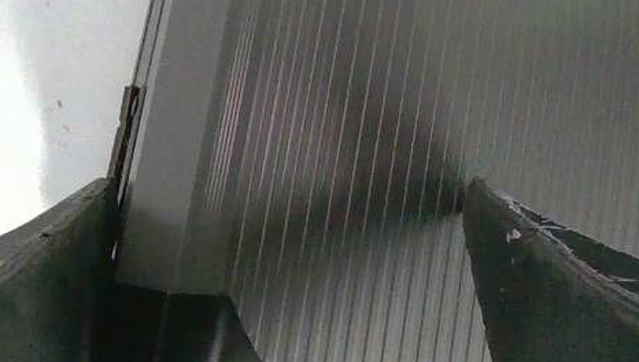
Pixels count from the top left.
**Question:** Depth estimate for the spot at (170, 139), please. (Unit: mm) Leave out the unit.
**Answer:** 124

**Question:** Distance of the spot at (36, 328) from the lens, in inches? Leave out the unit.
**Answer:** 3.7

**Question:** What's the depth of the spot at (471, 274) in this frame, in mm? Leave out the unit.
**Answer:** 157

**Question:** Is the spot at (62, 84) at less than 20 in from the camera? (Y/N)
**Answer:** Y

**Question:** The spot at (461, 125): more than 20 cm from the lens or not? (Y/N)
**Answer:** N

